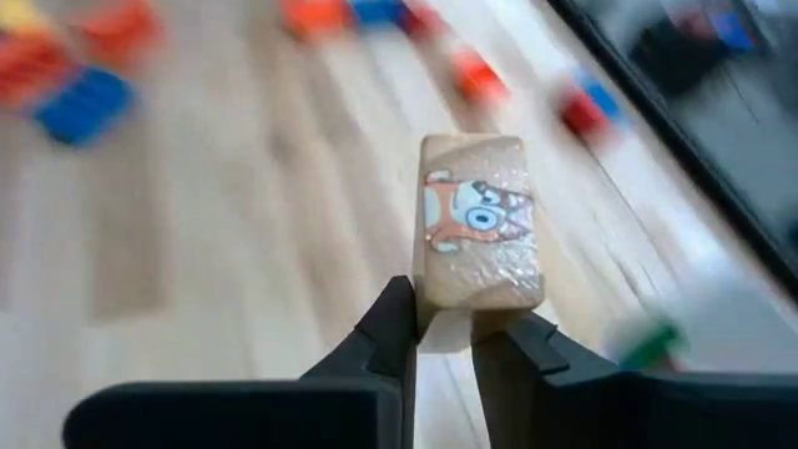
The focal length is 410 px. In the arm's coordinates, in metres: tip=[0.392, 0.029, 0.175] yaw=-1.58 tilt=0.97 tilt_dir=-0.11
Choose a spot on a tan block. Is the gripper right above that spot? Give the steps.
Tan block: at (480, 222)
Spot straight below the gripper: (444, 296)
Offset right in the image ~ -0.003 m
Offset up in the image ~ -0.004 m
Image right, in the arm's axes = (cos(yaw), sin(yaw)) = (cos(-1.58), sin(-1.58)) = (-0.009, -1.000)
Image up, in the arm's axes = (-sin(yaw), cos(yaw)) = (1.000, -0.009)
Move = offset right * image right + offset up * image up = -0.003 * (-0.009, -1.000) + (-0.004) * (1.000, -0.009) = (-0.004, 0.003) m
New position = tip + move = (0.392, 0.029) + (-0.004, 0.003) = (0.388, 0.032) m
Length of the move = sqrt((-0.004)**2 + 0.003**2) = 0.005 m
Lined up (within 0.02 m)? 0.005 < 0.02, so yes
